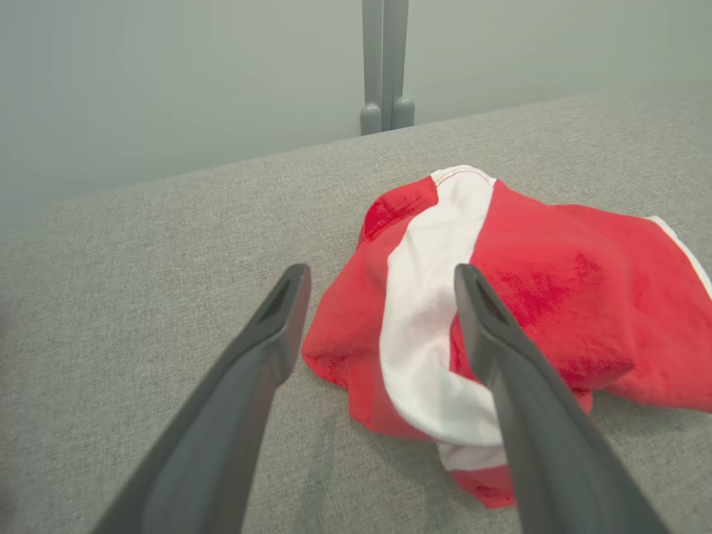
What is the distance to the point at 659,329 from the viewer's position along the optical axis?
0.560 feet

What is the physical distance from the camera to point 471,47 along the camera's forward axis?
61.8 cm

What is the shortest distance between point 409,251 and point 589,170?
252 mm

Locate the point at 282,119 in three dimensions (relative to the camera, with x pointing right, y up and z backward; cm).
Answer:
(-12.5, 25.2, -61.2)

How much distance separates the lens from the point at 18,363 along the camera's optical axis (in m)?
0.222

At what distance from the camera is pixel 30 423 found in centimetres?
19.9

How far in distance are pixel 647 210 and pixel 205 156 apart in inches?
24.27

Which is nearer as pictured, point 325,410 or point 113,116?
point 325,410

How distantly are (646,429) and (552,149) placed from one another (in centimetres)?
25.5

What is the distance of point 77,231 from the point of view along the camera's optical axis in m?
0.297

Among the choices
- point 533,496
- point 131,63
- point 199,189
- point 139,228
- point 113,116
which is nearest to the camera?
point 533,496

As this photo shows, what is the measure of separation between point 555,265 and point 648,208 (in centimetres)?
21.5

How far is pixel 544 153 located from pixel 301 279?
1.067ft

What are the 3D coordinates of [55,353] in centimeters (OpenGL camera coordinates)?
(-18.4, -5.3, -22.4)

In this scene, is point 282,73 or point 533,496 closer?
point 533,496

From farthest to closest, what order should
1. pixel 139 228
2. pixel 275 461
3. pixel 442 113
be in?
pixel 442 113, pixel 139 228, pixel 275 461

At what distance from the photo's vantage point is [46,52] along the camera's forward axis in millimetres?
445

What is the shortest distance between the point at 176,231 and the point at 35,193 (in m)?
0.474

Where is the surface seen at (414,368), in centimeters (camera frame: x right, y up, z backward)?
(2.1, -3.6, -12.9)

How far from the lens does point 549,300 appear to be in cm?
14.2

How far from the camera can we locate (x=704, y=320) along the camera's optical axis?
0.172m

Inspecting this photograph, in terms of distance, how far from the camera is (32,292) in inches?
10.08

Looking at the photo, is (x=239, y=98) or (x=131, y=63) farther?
(x=239, y=98)
